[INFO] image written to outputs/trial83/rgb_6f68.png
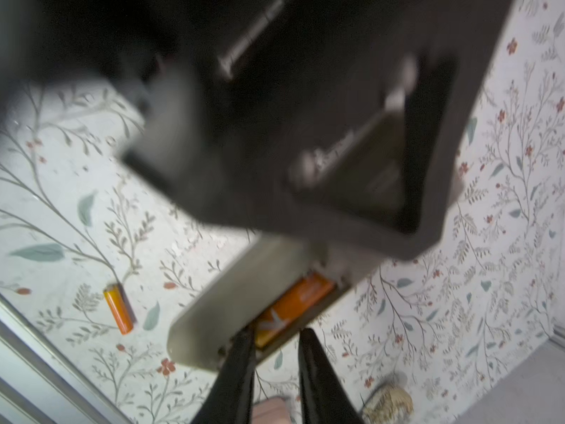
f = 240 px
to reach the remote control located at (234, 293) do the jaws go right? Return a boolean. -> false
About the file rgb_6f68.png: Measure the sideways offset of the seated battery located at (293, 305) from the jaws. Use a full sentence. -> Laterally, the seated battery located at (293, 305) lies away from the gripper tips by 0.8 centimeters right.
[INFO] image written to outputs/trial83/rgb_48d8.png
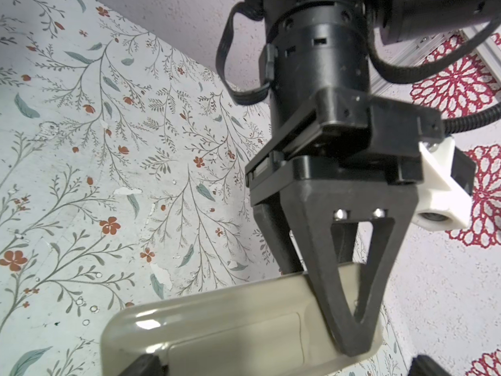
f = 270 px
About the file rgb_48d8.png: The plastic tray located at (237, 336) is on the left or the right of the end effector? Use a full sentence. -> Relative to the gripper, the plastic tray located at (237, 336) is on the left.
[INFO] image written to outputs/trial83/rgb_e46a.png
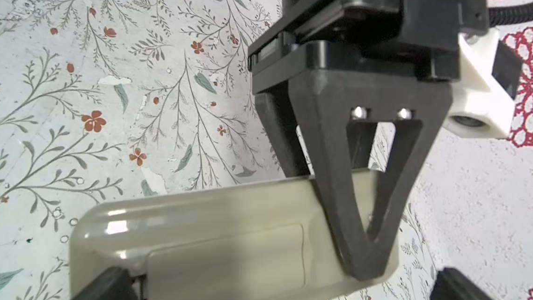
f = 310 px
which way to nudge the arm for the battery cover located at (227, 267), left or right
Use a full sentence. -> Measured against the claw, the battery cover located at (227, 267) lies left.
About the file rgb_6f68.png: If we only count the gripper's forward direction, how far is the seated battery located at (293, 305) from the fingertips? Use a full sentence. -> The remaining forward travel before the fingers are even with the seated battery located at (293, 305) is 0.6 centimeters.
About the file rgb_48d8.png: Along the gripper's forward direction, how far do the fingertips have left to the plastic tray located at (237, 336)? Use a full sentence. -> For the fingertips to be even with the plastic tray located at (237, 336), the arm must advance 1.7 centimeters.
